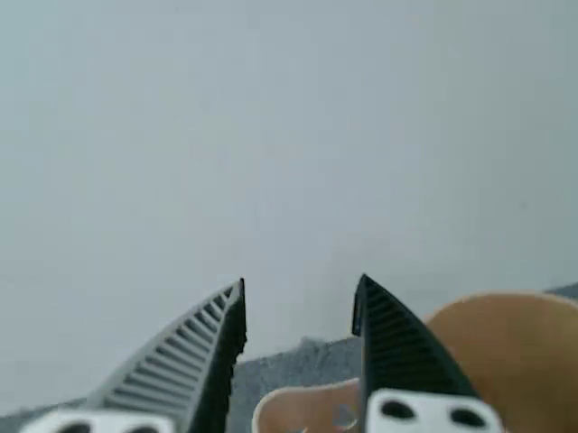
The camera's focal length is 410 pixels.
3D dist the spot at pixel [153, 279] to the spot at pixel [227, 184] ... 11.6 cm.
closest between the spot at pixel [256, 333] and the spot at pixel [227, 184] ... The spot at pixel [227, 184].
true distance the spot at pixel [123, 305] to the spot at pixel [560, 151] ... 43.5 cm.
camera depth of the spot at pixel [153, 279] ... 38.0 cm.
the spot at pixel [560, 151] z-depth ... 38.2 cm.
